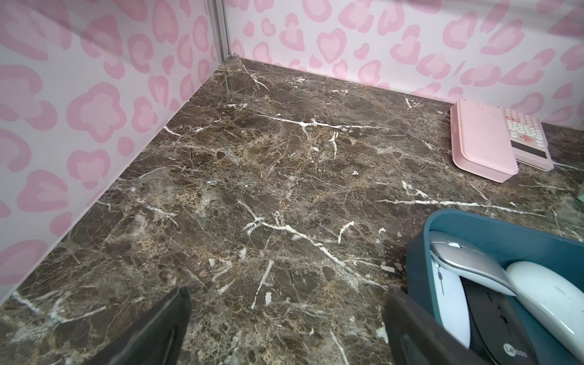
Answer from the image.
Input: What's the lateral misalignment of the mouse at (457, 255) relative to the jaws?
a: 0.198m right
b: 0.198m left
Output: a
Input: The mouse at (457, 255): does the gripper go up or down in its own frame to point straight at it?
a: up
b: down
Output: b
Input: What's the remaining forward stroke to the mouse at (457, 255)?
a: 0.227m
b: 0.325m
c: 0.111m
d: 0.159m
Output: c
